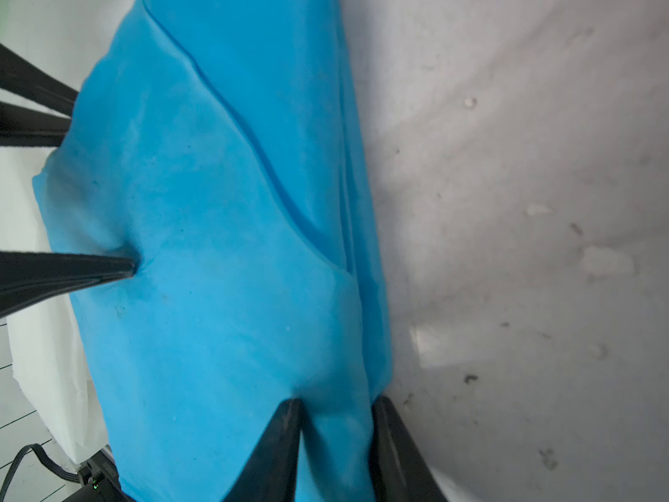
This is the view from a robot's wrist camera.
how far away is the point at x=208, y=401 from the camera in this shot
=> 4.7 inches
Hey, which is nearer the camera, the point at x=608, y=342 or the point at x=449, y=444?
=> the point at x=608, y=342
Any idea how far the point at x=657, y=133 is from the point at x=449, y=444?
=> 3.3 inches
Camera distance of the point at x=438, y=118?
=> 2.8 inches
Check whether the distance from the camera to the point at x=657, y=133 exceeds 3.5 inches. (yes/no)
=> no
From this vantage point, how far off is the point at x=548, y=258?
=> 2.5 inches
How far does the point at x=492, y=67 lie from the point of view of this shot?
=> 2.5 inches
